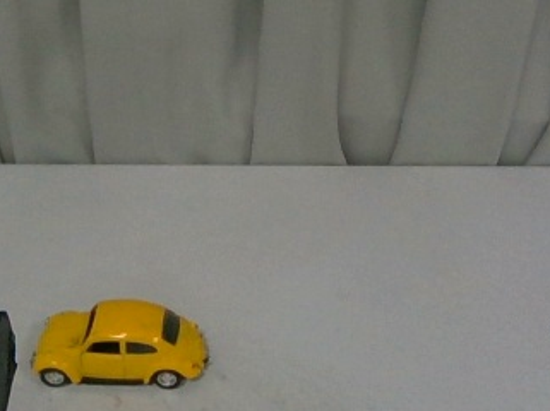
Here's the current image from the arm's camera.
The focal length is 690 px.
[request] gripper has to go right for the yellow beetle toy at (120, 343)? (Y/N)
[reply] N
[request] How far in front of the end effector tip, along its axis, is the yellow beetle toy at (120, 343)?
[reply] 0.192 m
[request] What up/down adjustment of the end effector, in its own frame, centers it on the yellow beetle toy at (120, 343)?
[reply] 0.200 m down
